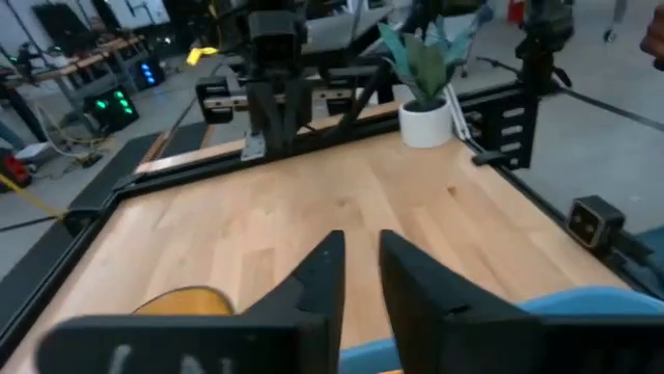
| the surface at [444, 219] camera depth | 48 centimetres |
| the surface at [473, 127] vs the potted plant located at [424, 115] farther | the surface at [473, 127] |
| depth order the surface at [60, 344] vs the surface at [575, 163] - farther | the surface at [575, 163] |
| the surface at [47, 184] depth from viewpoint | 320 centimetres |
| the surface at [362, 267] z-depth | 44 centimetres |
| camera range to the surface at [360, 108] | 75 centimetres |
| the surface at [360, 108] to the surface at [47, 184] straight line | 374 centimetres |
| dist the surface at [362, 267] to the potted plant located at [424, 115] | 33 centimetres |
